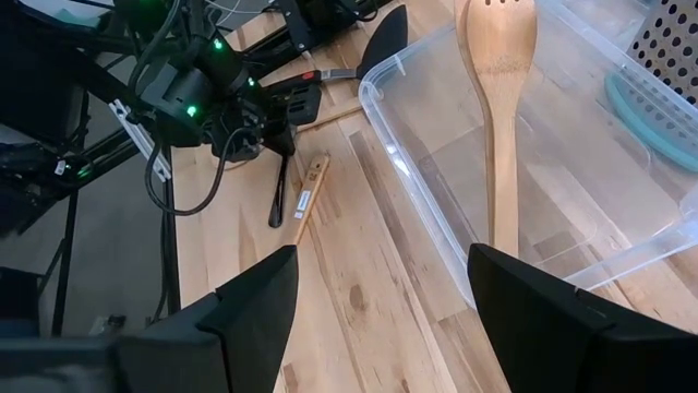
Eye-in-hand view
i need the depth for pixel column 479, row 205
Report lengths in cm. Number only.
40.5
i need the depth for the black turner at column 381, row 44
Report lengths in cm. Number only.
51.0
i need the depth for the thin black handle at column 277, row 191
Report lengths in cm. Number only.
51.7
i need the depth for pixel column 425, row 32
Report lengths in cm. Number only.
54.8
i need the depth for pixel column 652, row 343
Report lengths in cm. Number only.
4.8
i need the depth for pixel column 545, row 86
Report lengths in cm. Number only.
43.7
